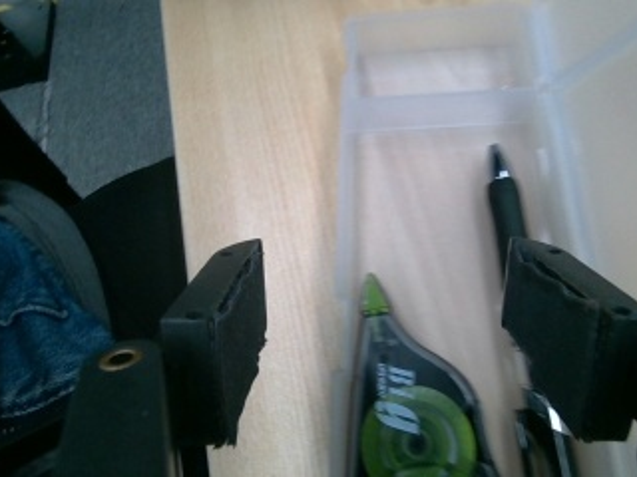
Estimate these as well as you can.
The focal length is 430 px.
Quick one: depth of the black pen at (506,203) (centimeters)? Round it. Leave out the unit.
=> 14
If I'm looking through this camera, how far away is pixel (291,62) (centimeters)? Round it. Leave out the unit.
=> 20
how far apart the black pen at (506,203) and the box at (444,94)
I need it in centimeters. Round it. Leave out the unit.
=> 6
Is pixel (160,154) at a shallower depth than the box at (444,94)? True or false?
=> false
